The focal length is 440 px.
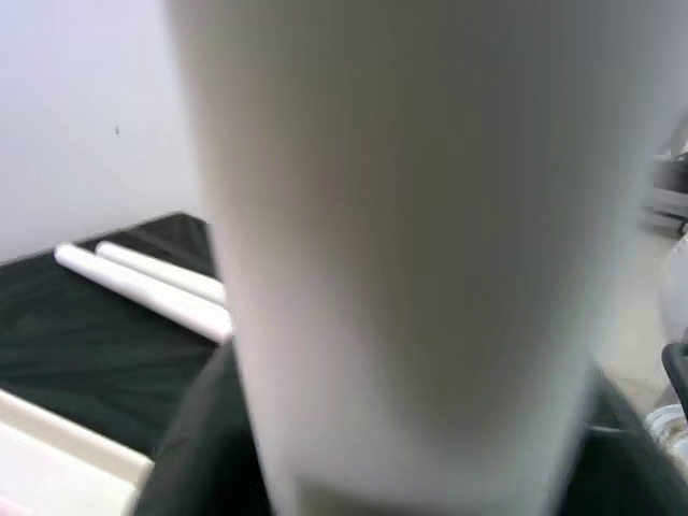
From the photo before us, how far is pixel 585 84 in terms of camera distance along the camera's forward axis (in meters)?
0.05

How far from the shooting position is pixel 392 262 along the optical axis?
52 millimetres

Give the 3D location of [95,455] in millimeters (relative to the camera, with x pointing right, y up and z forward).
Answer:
(-194, -153, 334)

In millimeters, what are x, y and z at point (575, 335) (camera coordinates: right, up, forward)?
(31, -11, 60)

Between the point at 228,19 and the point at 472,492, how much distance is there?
0.229 ft

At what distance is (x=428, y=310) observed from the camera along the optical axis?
0.176ft

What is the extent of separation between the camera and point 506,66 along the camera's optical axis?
45 millimetres

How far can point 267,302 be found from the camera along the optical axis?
0.06m

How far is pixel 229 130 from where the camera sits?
5.0 centimetres

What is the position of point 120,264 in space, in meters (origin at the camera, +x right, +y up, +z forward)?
(-0.301, -0.012, 0.579)

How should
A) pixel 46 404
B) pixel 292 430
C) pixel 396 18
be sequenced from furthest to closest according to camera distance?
1. pixel 46 404
2. pixel 292 430
3. pixel 396 18

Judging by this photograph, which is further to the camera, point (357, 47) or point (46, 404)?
point (46, 404)

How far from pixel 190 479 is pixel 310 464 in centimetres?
1.7

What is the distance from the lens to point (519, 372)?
5.8 cm

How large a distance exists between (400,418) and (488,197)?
32 mm

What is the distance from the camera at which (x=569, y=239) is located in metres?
0.05

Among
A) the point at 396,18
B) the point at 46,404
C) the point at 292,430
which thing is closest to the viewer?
the point at 396,18

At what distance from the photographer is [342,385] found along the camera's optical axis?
0.197ft

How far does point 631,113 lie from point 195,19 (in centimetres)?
5.7

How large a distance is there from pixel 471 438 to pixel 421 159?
1.55 inches

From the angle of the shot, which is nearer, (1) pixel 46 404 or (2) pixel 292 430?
(2) pixel 292 430

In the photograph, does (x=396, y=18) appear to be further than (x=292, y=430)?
No

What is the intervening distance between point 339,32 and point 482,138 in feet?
0.06
